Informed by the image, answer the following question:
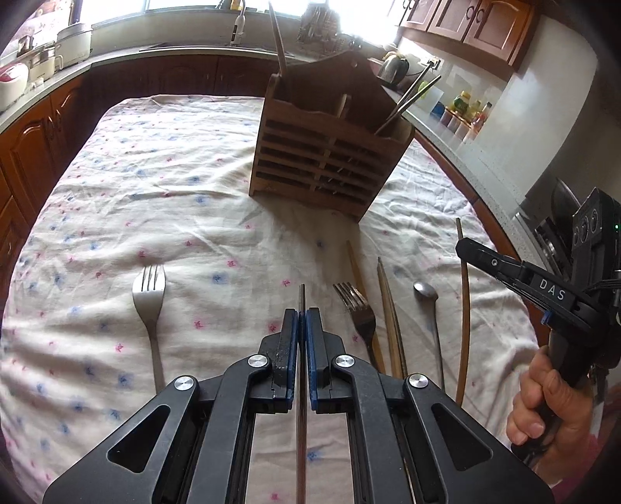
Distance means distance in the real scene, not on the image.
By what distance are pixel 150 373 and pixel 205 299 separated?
0.249 feet

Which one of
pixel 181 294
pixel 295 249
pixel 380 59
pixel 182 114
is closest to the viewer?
pixel 181 294

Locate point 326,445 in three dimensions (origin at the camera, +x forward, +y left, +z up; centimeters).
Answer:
(13.6, -2.1, -14.3)

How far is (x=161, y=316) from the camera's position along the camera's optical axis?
160 millimetres

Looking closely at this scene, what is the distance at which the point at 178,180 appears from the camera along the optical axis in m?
0.251

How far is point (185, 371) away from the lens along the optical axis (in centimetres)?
14.3

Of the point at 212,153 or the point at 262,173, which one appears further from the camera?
the point at 212,153

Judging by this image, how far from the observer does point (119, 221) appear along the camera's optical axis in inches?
7.69

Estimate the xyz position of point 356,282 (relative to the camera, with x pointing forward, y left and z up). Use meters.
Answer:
(0.235, -0.058, -0.028)

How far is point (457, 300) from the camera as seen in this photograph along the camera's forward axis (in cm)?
26.5

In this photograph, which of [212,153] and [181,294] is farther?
[212,153]

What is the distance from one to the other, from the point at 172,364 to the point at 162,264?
88 mm

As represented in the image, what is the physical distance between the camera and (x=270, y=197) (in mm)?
272

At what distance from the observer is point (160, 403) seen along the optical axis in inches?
1.93

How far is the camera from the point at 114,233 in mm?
185

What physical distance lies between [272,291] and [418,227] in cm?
24.9

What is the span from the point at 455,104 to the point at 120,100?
1.758 m

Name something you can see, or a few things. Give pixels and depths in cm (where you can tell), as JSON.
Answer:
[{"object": "fork", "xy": [148, 287], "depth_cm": 16.5}, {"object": "spoon", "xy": [424, 290], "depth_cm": 25.0}, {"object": "slatted wooden utensil holder", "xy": [322, 155], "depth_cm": 22.6}, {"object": "cloth-covered table", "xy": [174, 175], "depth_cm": 25.3}, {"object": "wooden chopstick", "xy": [465, 330], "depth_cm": 16.4}, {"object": "thin metal chopstick", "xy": [302, 294]}]
